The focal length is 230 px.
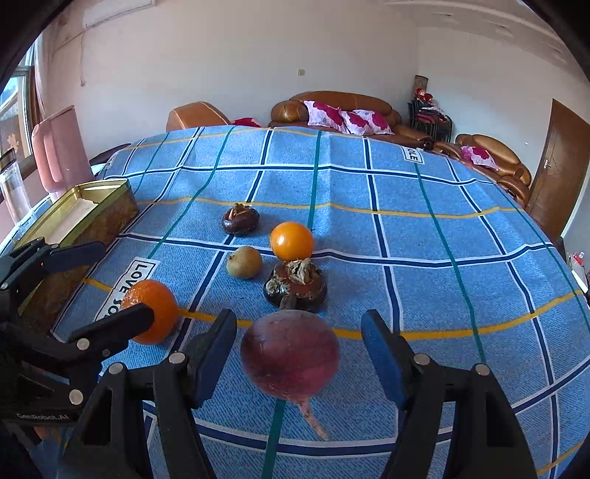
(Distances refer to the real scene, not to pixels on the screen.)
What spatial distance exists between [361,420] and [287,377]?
62 mm

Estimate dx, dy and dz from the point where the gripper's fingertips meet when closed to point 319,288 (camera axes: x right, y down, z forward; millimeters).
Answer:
(14, -13, 24)

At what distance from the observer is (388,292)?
0.574 feet

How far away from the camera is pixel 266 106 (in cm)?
223.3

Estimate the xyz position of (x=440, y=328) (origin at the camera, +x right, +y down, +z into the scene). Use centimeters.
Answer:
(11.3, 5.9, 14.7)

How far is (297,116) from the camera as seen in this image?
2.107 metres

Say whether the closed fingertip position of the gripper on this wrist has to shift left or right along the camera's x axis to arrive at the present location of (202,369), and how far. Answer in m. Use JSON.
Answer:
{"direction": "left", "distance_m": 0.035}

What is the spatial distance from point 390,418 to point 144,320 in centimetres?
15.5

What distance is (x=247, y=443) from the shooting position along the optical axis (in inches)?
3.56

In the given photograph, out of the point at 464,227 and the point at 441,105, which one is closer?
the point at 464,227

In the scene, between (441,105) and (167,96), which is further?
(441,105)

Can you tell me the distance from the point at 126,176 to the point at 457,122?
14.165 feet

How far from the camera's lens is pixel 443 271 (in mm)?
188

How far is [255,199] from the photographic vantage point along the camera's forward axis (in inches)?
10.70

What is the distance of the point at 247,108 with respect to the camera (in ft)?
7.050

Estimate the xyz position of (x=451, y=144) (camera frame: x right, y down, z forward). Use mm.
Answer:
(2162, -1540, 2372)

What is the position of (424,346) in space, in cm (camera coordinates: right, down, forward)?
(9.3, 6.8, 13.6)

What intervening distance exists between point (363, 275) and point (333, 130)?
2204 mm

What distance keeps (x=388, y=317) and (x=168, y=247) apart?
216 millimetres

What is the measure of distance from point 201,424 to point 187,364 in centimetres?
6.8

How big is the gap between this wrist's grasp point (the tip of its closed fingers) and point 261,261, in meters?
0.066

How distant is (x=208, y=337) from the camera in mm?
86

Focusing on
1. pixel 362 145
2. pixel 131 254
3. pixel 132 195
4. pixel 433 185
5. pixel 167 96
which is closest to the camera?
pixel 131 254

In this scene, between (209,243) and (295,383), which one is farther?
(209,243)

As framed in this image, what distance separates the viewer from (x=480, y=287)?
16.6cm

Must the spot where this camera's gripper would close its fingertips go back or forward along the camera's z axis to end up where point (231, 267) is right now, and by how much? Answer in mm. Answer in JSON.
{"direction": "forward", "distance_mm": 43}

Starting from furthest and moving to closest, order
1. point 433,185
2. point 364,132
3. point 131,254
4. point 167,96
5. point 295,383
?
point 364,132 → point 167,96 → point 433,185 → point 131,254 → point 295,383
